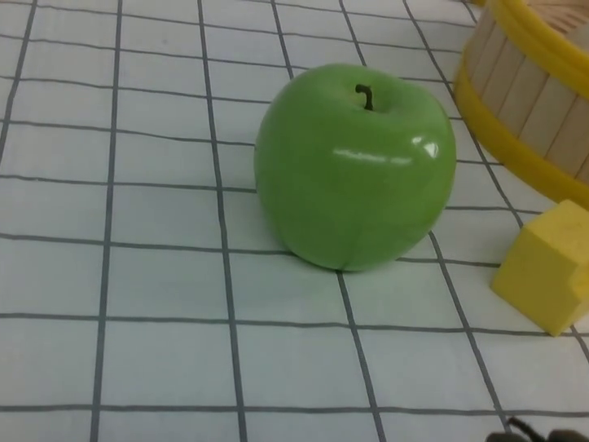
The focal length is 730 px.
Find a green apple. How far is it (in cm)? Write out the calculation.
Location: (357, 148)
Opposite edges: (322, 266), (381, 73)
Apparent size = √((381 - 322)² + (266 - 73)²) = 202 px
Physical size ≈ 7.7 cm
Distance from the camera = focal length · physical size / apparent size = 730 · 7.7 / 202 = 27.8 cm
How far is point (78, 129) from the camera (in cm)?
34.1
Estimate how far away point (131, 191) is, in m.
0.317
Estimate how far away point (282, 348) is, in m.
0.270
